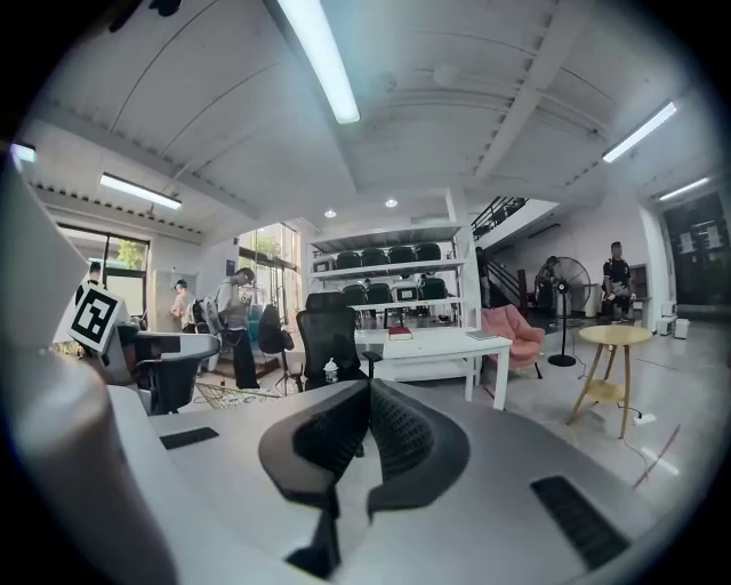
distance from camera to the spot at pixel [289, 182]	2.3 m
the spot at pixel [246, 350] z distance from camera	1.7 m
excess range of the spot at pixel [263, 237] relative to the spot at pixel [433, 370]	3.5 m
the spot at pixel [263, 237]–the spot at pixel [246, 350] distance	5.2 m
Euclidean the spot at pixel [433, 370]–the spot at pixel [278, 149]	3.4 m
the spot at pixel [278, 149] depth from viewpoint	1.6 m
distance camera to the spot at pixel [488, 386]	1.7 m
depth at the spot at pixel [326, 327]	1.5 m
